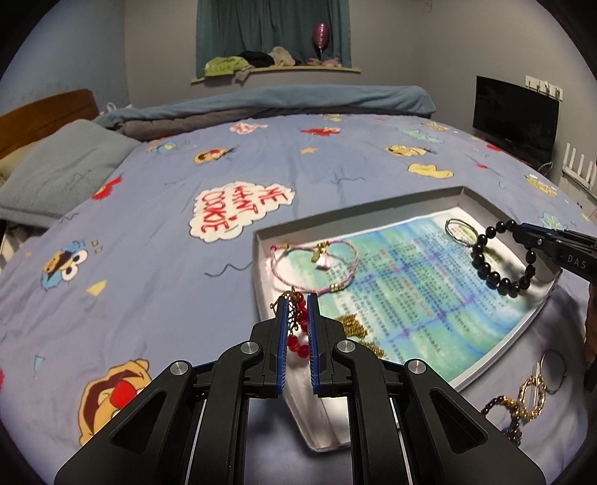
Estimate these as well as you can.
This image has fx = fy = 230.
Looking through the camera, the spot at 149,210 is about three hundred nineteen millimetres away.
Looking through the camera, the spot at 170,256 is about two hundred thirty-four millimetres away.
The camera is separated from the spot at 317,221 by two hundred twenty-nine millimetres.
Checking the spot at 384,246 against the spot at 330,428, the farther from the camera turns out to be the spot at 384,246.
